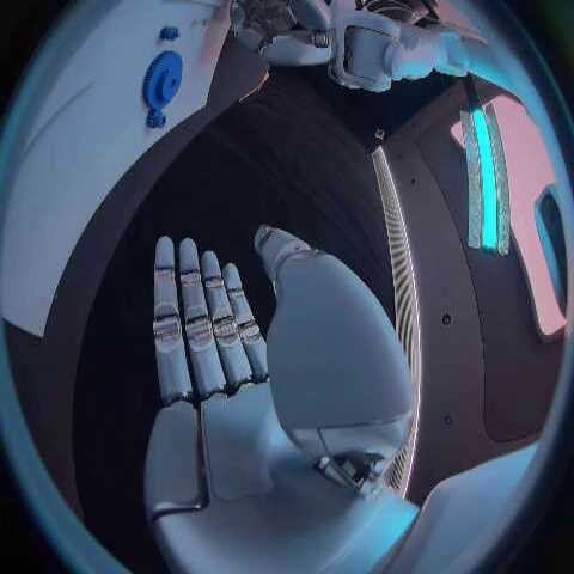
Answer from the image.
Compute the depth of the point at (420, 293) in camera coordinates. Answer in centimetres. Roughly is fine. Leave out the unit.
122

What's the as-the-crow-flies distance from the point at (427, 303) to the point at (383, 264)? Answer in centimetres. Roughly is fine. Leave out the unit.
53

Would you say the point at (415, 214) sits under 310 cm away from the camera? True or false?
True

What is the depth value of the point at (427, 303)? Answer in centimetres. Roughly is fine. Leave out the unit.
113

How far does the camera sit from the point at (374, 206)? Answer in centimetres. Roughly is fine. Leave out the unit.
153

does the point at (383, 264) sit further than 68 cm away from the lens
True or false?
True

